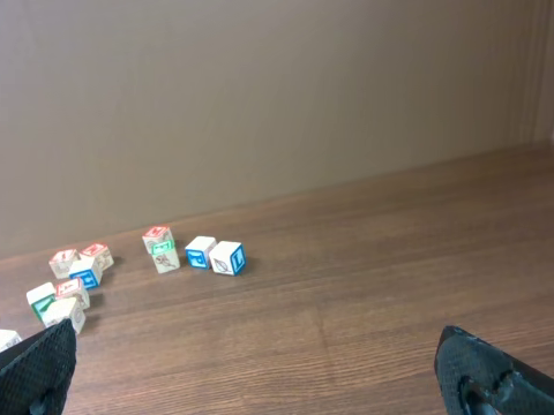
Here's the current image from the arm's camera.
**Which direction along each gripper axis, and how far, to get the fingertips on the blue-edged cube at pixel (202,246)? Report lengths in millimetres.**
71 millimetres left, then 175 millimetres down, then 345 millimetres forward.

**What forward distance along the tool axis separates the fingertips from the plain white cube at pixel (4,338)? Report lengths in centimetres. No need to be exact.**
Roughly 22 centimetres.

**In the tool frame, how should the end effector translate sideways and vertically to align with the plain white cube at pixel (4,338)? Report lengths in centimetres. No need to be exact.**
26 centimetres left, then 21 centimetres down.

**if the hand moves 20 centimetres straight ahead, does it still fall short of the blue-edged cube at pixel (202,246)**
Yep.

